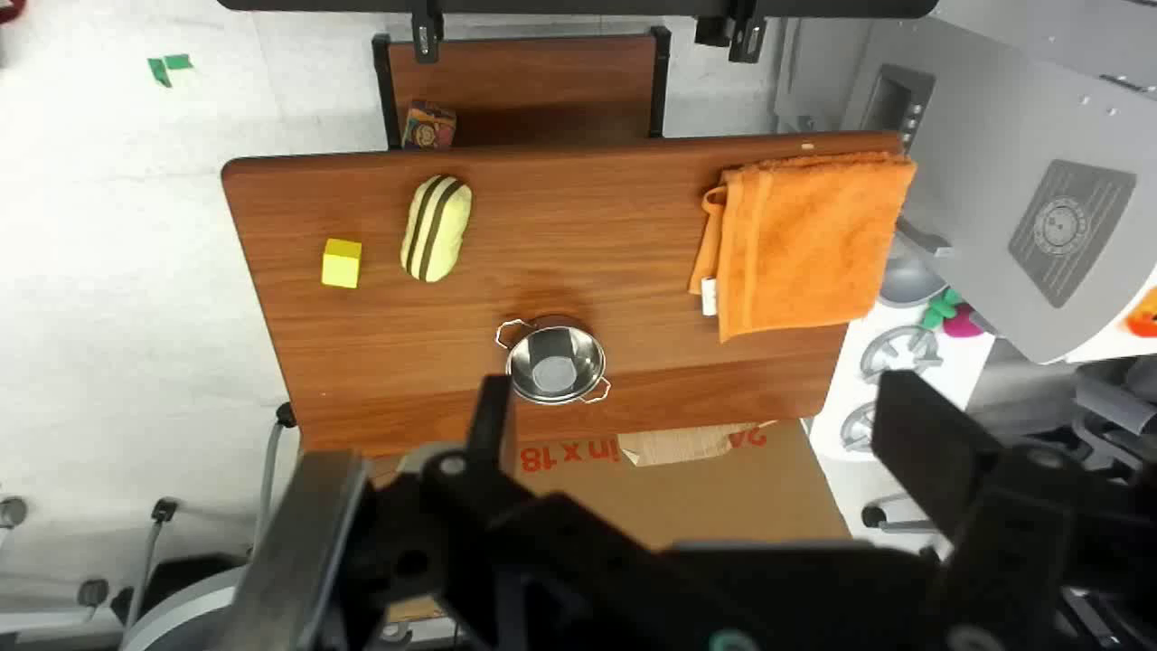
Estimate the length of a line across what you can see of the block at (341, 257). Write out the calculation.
Real size ≈ 4.0 cm
Edge pixels: (338, 285), (343, 240)
Apparent size = sqrt((343 - 338)^2 + (285 - 240)^2) = 45 px
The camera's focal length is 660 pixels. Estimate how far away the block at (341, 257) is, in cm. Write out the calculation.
Distance from the camera = focal length * real size / apparent size = 660 * 4.0 / 45 = 58.7 cm
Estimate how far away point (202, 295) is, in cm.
141.2
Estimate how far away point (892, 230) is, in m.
0.605
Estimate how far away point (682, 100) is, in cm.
125.2
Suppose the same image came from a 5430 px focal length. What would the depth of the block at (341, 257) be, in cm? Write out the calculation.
Distance from the camera = focal length * real size / apparent size = 5430 * 4.0 / 45 = 482.7 cm
